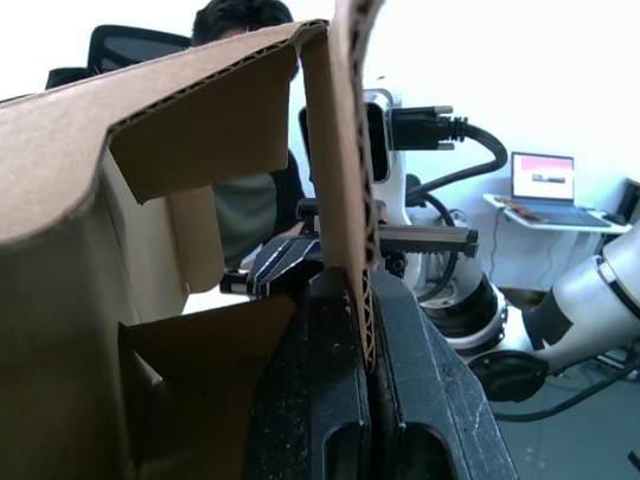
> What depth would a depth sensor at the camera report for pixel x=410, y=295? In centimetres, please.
About 7.7 centimeters.
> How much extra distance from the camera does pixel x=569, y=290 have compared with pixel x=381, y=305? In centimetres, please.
About 28.0 centimeters.
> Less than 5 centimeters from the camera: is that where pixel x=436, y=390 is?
No.
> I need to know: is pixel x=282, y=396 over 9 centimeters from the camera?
No.
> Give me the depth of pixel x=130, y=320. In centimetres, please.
About 16.8 centimeters.
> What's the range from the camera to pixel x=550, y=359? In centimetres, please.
About 36.5 centimeters.
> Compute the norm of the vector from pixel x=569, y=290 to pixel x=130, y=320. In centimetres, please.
About 31.6 centimeters.
